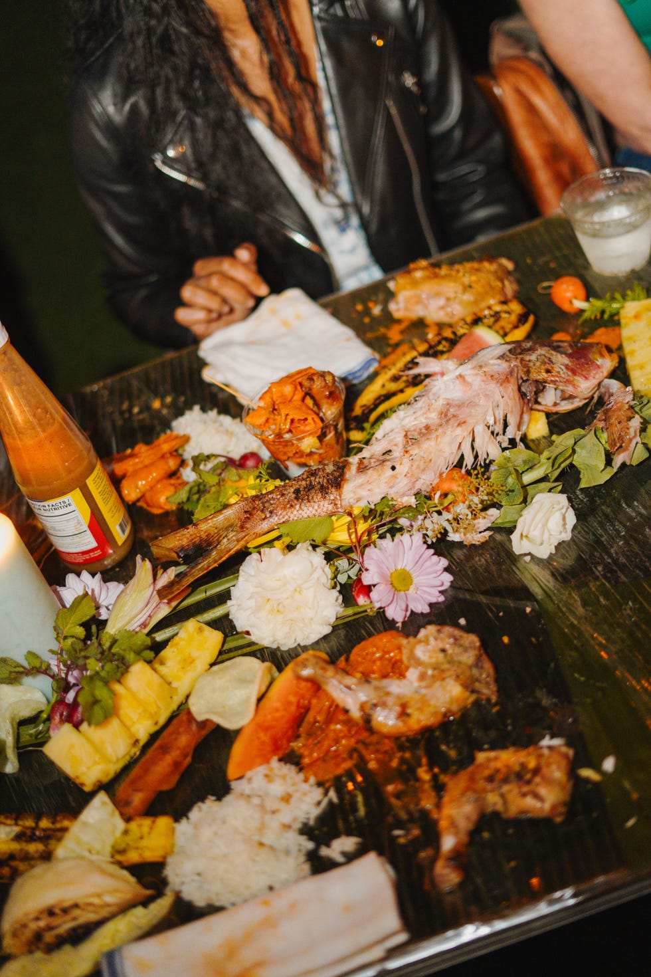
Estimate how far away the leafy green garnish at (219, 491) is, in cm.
72.2
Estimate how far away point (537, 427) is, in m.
0.692
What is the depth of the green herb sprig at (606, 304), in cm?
76.2
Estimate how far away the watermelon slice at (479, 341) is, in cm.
76.6
